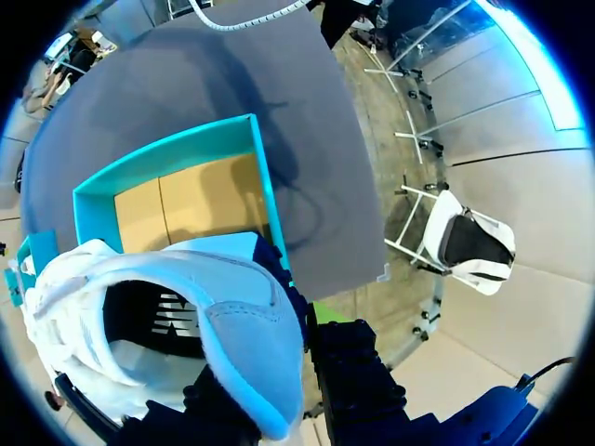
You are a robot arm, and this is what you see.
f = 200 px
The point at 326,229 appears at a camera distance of 0.398 metres.
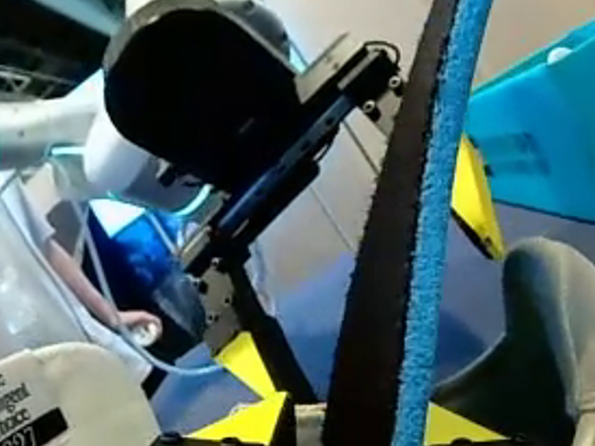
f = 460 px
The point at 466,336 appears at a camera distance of 0.321 metres.
